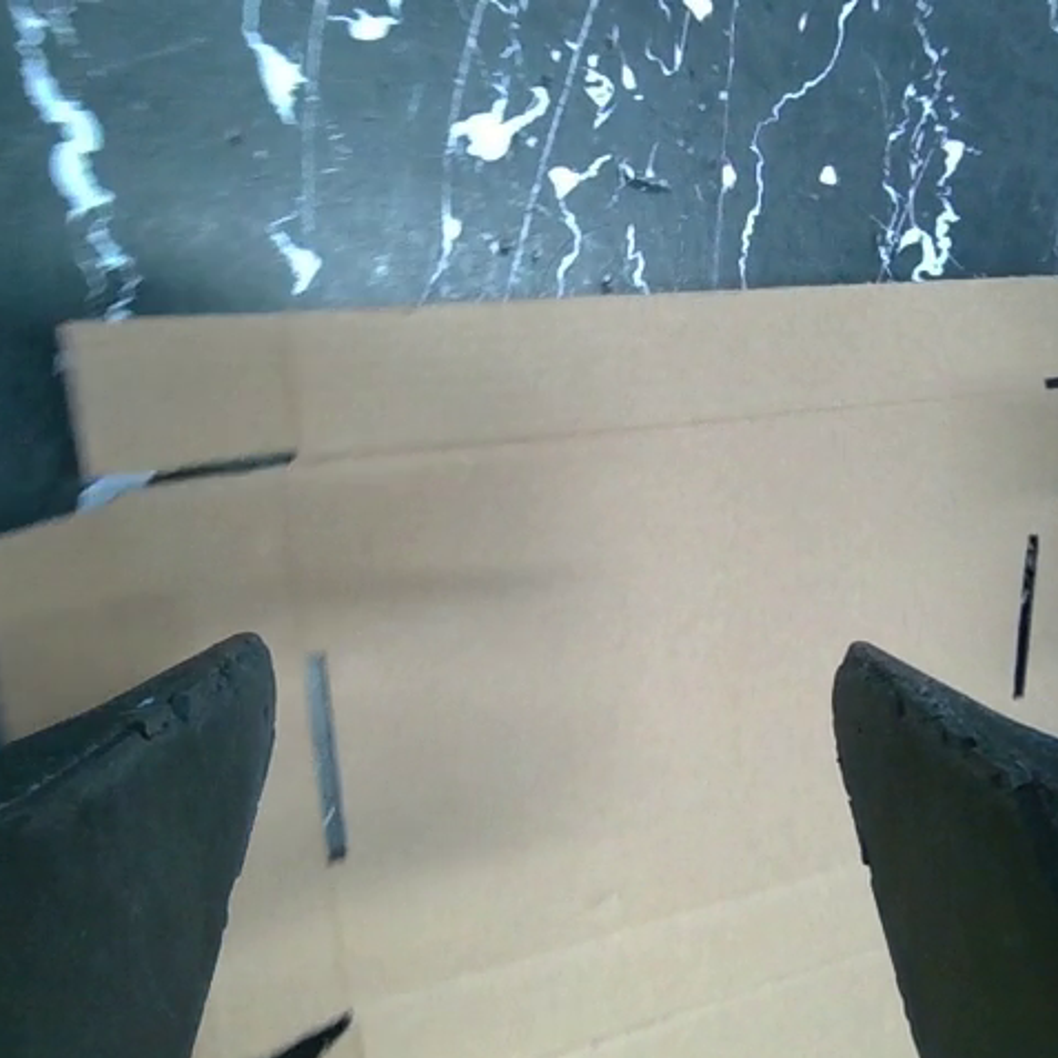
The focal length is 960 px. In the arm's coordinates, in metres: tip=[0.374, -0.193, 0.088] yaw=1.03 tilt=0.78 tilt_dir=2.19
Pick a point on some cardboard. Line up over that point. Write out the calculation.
Cardboard: pixel (626, 497)
Where the gripper would land: (443, 572)
Offset right in the picture ≈ 0.042 m
Offset up in the picture ≈ 0.015 m
Picture right, in the arm's axes = (cos(yaw), sin(yaw)) = (cos(1.03), sin(1.03)) = (0.515, 0.857)
Picture up, in the arm's axes = (-sin(yaw), cos(yaw)) = (-0.857, 0.515)
Move = offset right × picture right + offset up × picture up = 0.042 × (0.515, 0.857) + 0.015 × (-0.857, 0.515) = (0.009, 0.044) m
New position = tip + move = (0.374, -0.193) + (0.009, 0.044) = (0.383, -0.149) m
Distance to move = √(0.009² + 0.044²) = 0.045 m
Lined up to begin with (within 0.02 m)? 0.045 ≥ 0.02, so no
